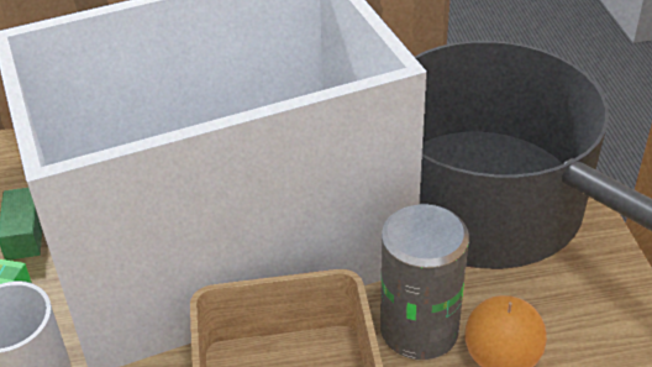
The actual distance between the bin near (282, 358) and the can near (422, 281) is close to 15 cm.
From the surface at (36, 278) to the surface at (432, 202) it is 37 cm.
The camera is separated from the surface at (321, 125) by 68 cm.
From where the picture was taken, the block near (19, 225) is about 85 cm away.
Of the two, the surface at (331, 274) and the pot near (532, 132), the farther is the pot near (532, 132).
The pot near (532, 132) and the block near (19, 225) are 52 cm apart.
